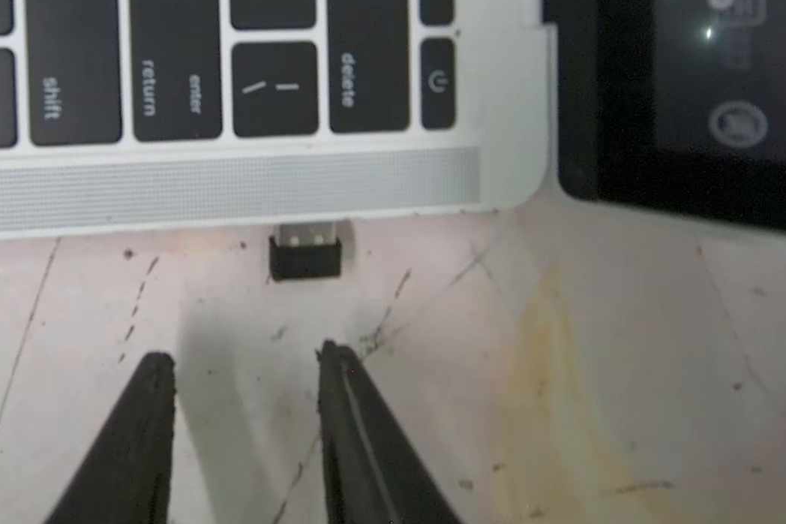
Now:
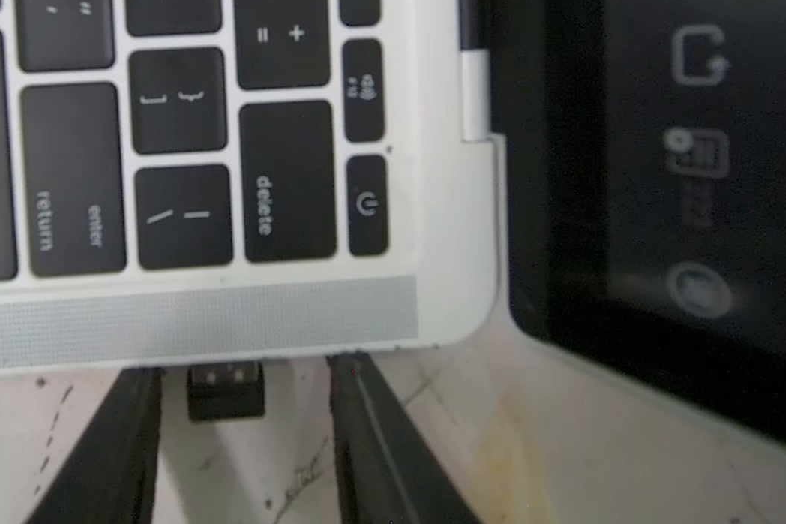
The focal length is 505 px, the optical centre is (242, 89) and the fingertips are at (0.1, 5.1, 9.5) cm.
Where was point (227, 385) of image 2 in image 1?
[309, 247]
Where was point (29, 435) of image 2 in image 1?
[115, 305]
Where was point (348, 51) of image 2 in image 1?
out of view
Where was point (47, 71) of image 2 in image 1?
out of view
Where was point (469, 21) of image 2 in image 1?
out of view
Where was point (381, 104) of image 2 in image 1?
out of view
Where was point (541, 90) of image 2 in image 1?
out of view
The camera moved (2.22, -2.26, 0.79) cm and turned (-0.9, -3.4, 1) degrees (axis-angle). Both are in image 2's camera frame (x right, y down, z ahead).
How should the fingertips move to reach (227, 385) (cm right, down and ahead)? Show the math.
Match in image 1: (309, 247)
Lens distortion: small
Without the rotation = (309, 247) rotated by (0.9, 3.4, -1) degrees = (342, 238)
Parallax in y = 238 - 385 = -147 px
Pixels from centre = 238 - 89 = 149 px
Depth = (focal length × move down - pixels from centre × move ahead) / parallax = (505 × (-2.26) - 149 × 0.79) / (-147) = (-1141.3 - 117.71) / (-147) = -1259.01 / (-147) = 8.6 cm
Right of the camera ≈ -0.3 cm
Down from the camera ≈ 4.7 cm
Offset = (right, down, depth) - fingertips = (-0.3, 4.7, 8.6) - (0.1, 5.1, 9.5) = (-0.4, -0.4, -0.9) cm
Between the fingers? yes
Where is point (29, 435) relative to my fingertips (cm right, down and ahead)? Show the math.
Match in image 1: (115, 305)
Lens distortion: small
Without the rotation = (115, 305) rotated by (0.9, 3.4, -1) degrees = (151, 295)
Parallax in y = 295 - 435 = -140 px
Pixels from centre = 295 - 89 = 206 px
Depth = (focal length × move down - pixels from centre × move ahead) / parallax = (505 × (-2.26) - 206 × 0.79) / (-140) = (-1141.3 - 162.74) / (-140) = -1304.04 / (-140) = 9.3 cm
Right of the camera ≈ -3.9 cm
Down from the camera ≈ 6.0 cm
Offset = (right, down, depth) - fingertips = (-3.9, 6.0, 9.3) - (0.1, 5.1, 9.5) = (-4.0, 0.9, -0.2) cm
Between the fingers? maybe
